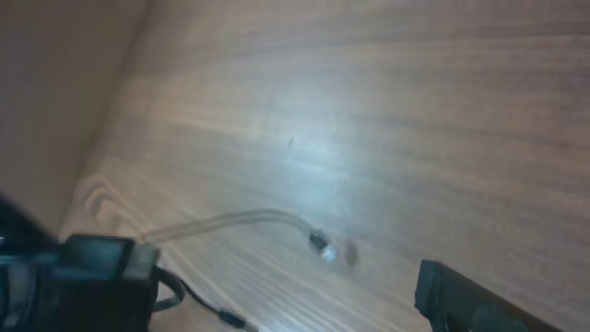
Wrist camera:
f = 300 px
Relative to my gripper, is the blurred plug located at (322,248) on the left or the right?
Right for the blurred plug located at (322,248).
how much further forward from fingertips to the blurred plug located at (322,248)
The blurred plug located at (322,248): 20.2 cm.
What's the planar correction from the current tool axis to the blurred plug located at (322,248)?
Shift 3.4 cm to the right and 15.9 cm down.
